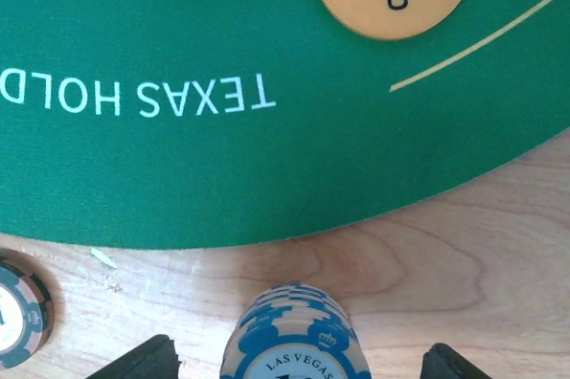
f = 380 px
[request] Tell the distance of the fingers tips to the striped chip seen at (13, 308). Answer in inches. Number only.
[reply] 4
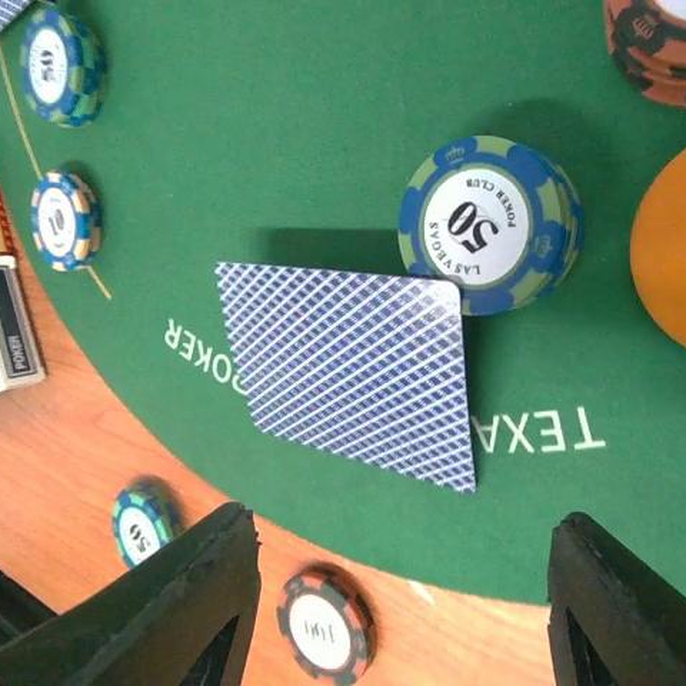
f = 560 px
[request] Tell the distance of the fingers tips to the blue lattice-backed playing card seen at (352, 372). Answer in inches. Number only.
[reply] 3
